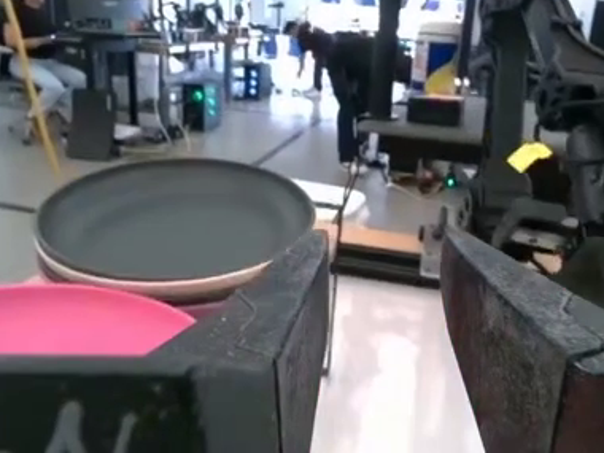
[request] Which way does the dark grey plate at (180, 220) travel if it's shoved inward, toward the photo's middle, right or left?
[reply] Right
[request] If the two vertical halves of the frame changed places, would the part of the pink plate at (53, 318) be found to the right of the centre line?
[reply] Yes
